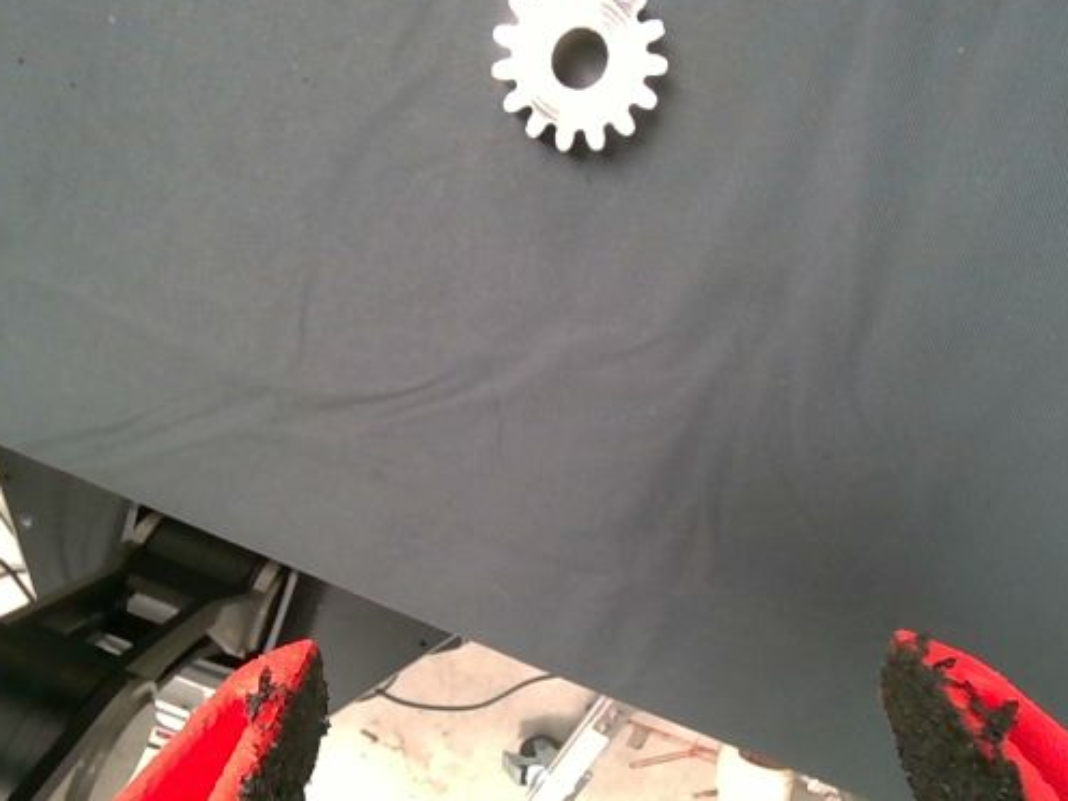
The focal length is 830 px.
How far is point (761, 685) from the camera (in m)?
0.335
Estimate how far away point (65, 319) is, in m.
0.302
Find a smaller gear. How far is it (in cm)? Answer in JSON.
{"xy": [575, 5], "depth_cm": 24.9}
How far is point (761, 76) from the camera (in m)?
0.264
